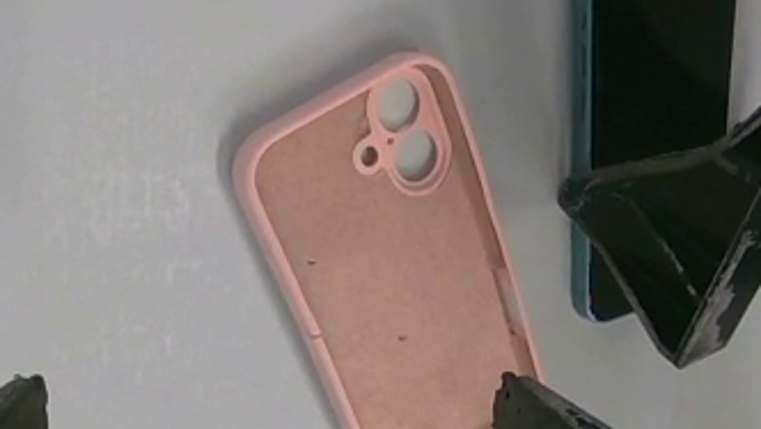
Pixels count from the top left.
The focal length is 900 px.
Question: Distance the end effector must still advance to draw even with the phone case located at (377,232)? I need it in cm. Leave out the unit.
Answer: 11.4

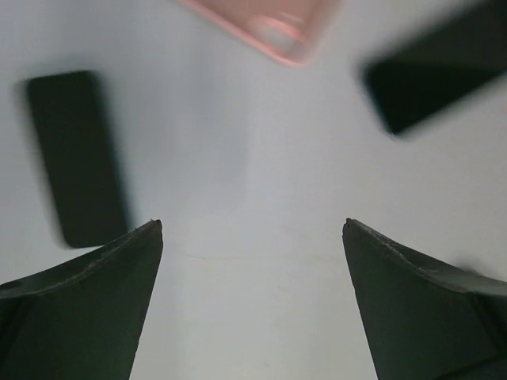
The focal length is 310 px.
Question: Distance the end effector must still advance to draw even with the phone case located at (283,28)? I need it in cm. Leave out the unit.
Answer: 17.5

